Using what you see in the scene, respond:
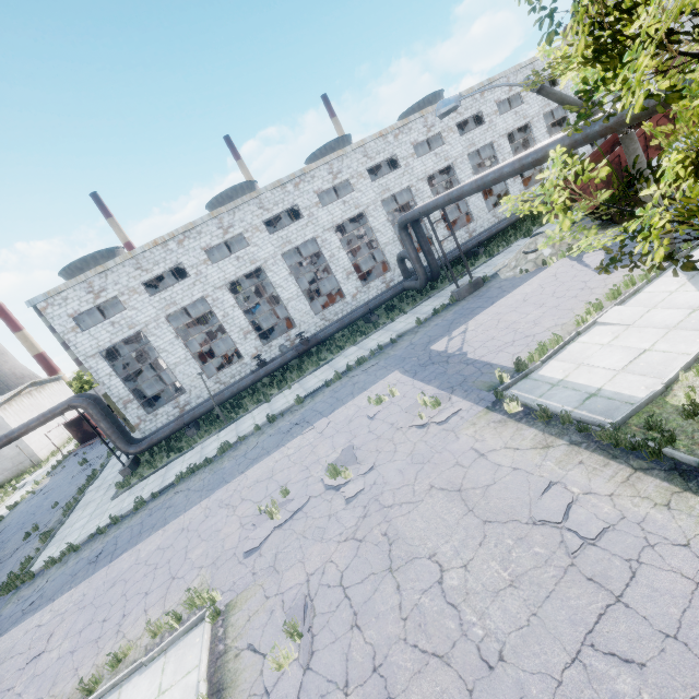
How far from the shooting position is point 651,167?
5586mm

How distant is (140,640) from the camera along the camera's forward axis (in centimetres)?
827

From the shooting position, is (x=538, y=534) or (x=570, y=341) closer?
(x=538, y=534)

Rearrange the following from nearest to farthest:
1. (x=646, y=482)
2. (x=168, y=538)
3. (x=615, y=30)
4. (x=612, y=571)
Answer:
(x=615, y=30) → (x=612, y=571) → (x=646, y=482) → (x=168, y=538)

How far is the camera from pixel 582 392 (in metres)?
8.40

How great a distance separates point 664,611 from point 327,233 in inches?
1009

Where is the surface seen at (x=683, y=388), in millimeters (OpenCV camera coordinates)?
(6810, 791, 7133)

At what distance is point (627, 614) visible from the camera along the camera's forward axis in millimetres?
4512

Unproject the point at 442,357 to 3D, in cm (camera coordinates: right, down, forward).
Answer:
(369, 32, 1380)

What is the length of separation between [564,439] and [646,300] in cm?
628

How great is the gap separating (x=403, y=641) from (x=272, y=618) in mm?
2900

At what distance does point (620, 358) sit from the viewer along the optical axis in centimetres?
875

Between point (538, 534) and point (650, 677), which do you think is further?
point (538, 534)

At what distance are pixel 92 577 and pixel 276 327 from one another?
1261 inches

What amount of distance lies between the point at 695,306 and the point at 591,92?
37569 mm

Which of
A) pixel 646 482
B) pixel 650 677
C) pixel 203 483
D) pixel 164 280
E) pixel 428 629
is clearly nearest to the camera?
pixel 650 677

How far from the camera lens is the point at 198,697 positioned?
6004mm

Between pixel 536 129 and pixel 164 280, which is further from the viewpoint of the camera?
pixel 164 280

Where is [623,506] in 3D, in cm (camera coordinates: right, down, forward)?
(446, 255, 570)

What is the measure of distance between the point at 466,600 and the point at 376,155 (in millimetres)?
28373

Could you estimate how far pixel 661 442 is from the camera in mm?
6031

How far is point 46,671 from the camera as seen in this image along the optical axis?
29.2ft

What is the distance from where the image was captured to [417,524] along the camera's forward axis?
7336 millimetres
